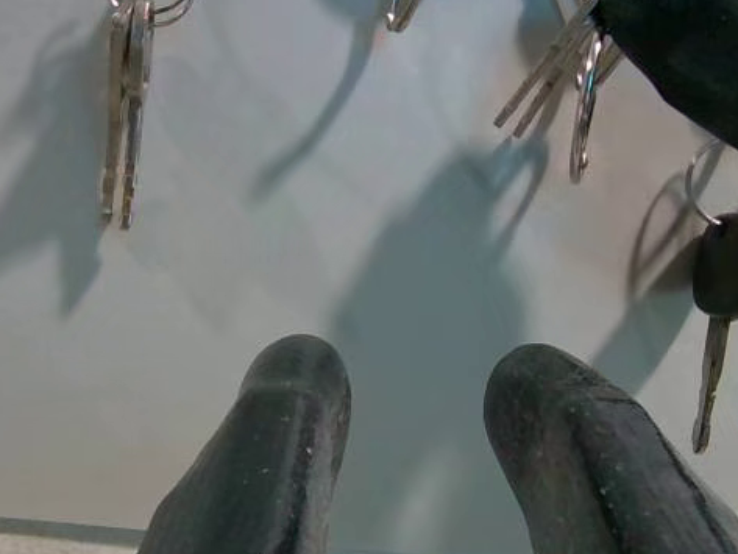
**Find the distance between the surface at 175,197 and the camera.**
171 mm

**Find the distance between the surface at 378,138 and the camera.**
180 mm

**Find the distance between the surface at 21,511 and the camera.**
181 mm

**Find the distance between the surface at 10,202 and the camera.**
162 mm

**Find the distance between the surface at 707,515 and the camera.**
59 mm

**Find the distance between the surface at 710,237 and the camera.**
211 mm

